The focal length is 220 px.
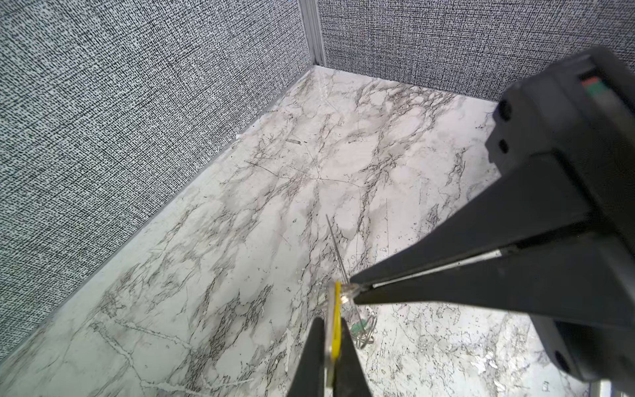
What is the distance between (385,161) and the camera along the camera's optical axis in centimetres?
45.2

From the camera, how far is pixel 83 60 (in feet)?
1.153

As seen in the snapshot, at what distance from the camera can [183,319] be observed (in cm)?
35.3

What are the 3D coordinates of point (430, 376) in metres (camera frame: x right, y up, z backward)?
(0.126, -0.196, -0.269)

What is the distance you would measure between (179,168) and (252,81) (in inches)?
11.17

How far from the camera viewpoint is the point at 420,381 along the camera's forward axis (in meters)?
0.268

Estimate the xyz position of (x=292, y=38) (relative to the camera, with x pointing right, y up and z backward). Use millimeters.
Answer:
(-102, 453, -651)

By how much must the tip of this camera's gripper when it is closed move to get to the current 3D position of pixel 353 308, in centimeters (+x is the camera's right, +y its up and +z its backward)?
(3.9, -9.1, -22.7)

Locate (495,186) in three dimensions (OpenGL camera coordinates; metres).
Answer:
(0.054, 0.005, -0.071)

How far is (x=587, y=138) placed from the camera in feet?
0.202

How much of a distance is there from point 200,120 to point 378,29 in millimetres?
507

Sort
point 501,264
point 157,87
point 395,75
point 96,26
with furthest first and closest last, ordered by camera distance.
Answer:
point 395,75
point 157,87
point 96,26
point 501,264

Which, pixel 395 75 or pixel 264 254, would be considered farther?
pixel 395 75

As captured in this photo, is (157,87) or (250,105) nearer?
(157,87)

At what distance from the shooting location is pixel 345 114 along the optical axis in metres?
0.550

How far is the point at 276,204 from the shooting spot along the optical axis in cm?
44.1

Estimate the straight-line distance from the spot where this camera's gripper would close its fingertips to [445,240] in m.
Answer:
0.060

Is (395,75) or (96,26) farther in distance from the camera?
(395,75)

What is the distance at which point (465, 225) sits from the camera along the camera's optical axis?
74 mm

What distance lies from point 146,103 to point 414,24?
2.024 feet

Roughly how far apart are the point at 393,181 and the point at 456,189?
107 mm

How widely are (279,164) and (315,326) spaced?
44.0 centimetres

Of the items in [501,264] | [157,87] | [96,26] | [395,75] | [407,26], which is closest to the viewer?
[501,264]

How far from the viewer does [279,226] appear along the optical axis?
1.357 feet

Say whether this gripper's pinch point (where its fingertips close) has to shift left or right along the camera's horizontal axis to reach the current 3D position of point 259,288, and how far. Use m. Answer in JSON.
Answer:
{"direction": "left", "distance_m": 0.109}

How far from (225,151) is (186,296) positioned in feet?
1.053

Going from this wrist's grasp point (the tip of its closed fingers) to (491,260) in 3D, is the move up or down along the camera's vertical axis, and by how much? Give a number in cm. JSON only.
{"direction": "up", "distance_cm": 3.5}
